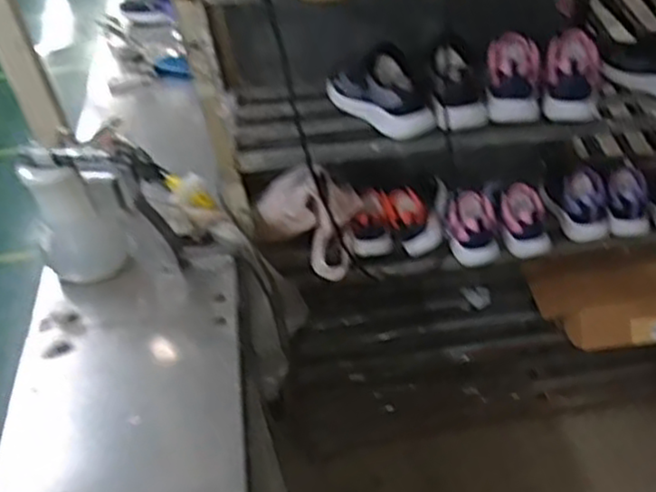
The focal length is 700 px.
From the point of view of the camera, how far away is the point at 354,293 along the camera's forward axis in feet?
5.053

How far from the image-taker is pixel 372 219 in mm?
1252

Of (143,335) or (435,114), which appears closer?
(143,335)

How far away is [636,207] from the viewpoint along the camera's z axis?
1203 millimetres

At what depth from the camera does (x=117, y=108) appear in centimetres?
156.8

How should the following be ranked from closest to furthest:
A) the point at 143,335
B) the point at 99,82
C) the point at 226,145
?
the point at 143,335
the point at 226,145
the point at 99,82

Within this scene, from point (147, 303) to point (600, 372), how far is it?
1076mm

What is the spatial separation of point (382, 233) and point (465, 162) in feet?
0.841

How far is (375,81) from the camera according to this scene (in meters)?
1.084

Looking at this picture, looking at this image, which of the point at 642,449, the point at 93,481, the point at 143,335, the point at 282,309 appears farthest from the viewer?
the point at 642,449

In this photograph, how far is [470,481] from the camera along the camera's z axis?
1449mm

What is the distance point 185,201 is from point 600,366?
1.032 meters

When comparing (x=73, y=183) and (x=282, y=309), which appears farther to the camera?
(x=282, y=309)

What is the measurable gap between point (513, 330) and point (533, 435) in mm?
287

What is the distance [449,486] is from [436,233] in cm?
58.0

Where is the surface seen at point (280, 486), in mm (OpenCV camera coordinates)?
(-93, 494, 1414)

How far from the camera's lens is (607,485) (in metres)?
1.398

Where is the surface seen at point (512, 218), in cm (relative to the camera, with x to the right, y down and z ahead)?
(32.6, -4.6, 120.0)

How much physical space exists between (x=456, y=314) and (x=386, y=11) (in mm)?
631

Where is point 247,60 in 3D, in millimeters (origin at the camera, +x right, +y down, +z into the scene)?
(-121, -302, 1273)

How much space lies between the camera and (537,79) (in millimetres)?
1092

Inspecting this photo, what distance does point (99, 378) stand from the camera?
0.919 meters

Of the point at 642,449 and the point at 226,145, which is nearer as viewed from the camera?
the point at 226,145
